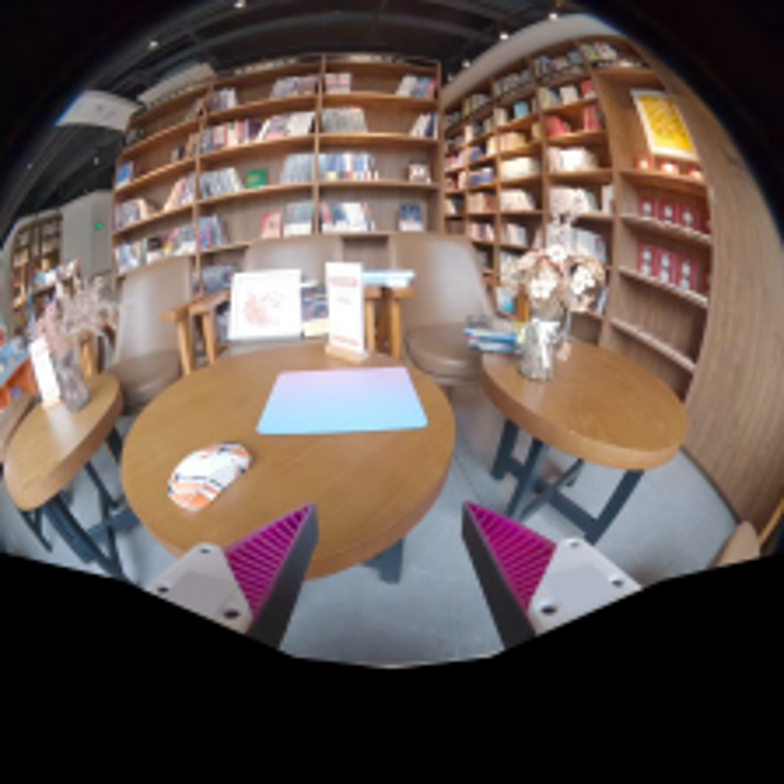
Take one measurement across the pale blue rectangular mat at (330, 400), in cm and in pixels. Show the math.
Real size ~ 26.3 cm
Edge pixels: (267, 400), (418, 400)
Size in the image = 418 - 267 = 151 px
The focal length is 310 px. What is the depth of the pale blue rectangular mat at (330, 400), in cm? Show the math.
Distance from the camera = focal length * real size / size in the image = 310 * 26.3 / 151 = 54.0 cm
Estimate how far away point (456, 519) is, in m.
0.910
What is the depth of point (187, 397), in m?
0.513
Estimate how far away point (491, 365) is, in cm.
66.3
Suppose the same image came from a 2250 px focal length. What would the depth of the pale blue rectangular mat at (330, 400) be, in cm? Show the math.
Distance from the camera = focal length * real size / size in the image = 2250 * 26.3 / 151 = 391.9 cm
